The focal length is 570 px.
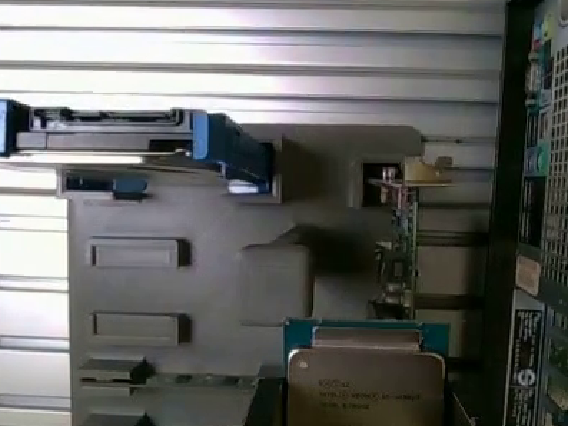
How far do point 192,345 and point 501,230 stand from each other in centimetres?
19.6

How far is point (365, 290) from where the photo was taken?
12.99 inches

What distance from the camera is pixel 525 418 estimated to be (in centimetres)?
30.8

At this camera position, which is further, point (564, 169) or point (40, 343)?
point (40, 343)

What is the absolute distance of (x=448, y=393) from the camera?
13.3 cm

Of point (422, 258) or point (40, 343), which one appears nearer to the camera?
point (422, 258)

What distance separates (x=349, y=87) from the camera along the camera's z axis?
336mm

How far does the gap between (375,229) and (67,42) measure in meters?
0.220

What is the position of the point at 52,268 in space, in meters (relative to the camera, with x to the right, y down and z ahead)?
(-0.145, 0.035, 0.362)

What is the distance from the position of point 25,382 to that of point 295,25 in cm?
28.2

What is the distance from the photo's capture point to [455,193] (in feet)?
1.093

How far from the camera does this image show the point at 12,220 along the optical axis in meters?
0.367

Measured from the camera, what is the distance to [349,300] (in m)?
0.332

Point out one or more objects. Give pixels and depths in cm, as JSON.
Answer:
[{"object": "cpu", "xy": [365, 409], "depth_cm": 13.4}]

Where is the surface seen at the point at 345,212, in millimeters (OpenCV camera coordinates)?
(36, 0, 330)

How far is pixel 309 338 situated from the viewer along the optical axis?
0.144 metres

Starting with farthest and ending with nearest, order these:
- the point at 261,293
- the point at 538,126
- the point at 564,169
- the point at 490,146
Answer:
the point at 490,146 > the point at 538,126 > the point at 564,169 > the point at 261,293

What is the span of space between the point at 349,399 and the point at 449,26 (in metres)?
0.259
